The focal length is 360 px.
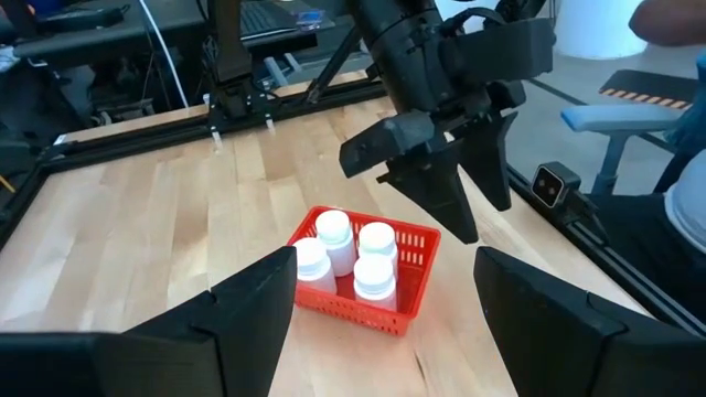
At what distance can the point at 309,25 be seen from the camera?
1039 mm

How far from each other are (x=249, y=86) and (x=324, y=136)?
0.604 feet

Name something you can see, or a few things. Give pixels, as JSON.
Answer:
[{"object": "red basket", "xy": [410, 289]}]

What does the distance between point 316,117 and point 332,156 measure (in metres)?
0.159

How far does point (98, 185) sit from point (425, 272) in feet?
1.970

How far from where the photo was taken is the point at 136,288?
0.439 metres

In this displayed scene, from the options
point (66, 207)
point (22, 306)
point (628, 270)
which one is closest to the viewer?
point (628, 270)

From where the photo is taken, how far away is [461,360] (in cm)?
33.5

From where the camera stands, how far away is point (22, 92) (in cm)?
176.3

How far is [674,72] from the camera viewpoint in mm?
2472

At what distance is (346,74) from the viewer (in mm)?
865

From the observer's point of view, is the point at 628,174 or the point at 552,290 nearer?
the point at 552,290

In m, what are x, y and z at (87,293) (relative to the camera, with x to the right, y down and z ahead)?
(-0.334, 0.113, 0.439)

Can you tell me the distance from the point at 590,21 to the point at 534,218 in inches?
122.74

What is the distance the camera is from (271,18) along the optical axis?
1.081 metres

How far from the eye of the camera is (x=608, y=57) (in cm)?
282.8

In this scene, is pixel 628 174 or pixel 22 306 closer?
pixel 22 306

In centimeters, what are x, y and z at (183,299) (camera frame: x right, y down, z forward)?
(-20.4, 11.4, 42.0)
